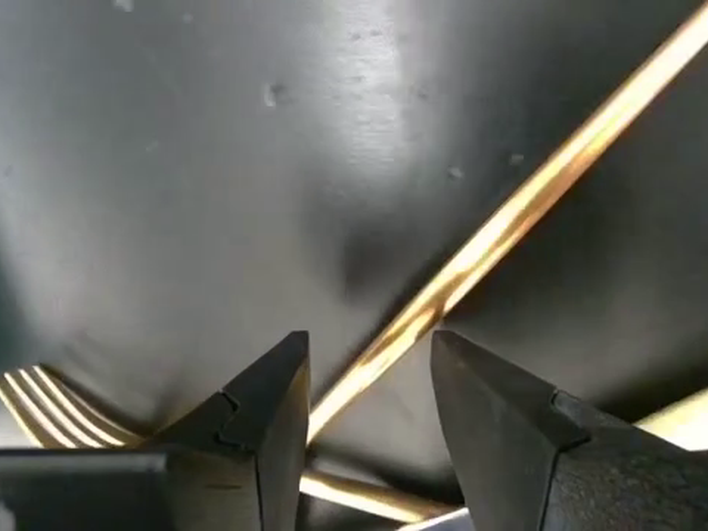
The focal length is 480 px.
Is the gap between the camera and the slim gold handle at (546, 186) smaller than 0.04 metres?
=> no
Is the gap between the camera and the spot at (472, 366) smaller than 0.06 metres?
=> no
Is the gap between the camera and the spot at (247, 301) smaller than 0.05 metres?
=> no
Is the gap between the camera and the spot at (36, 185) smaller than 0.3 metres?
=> yes
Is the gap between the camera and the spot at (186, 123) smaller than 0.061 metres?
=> no
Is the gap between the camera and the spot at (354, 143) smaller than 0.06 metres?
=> no
